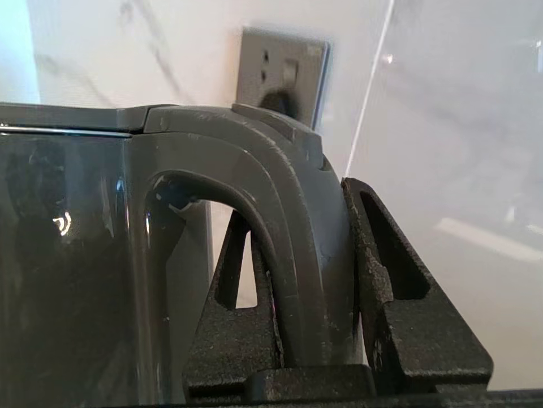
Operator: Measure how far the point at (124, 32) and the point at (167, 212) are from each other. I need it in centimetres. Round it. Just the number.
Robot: 38
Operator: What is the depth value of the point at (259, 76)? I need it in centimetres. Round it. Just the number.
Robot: 33
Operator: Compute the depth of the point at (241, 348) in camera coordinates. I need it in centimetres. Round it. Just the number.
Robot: 7
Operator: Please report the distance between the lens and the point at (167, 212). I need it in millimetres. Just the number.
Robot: 112
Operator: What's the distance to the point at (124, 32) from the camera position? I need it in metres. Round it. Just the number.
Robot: 0.41
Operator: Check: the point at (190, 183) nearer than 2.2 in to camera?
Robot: No.
